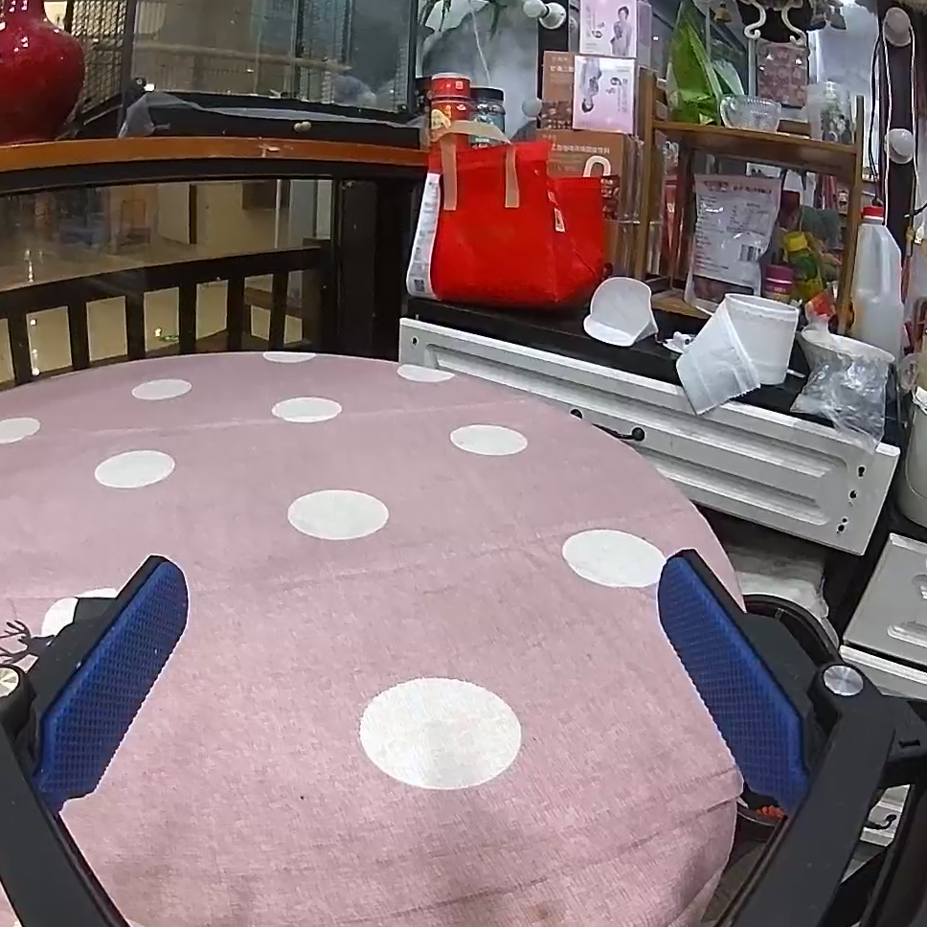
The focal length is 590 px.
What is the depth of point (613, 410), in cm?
76.9
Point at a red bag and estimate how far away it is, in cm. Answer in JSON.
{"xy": [505, 236], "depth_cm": 86.4}
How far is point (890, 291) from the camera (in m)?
0.623
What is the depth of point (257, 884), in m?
0.151
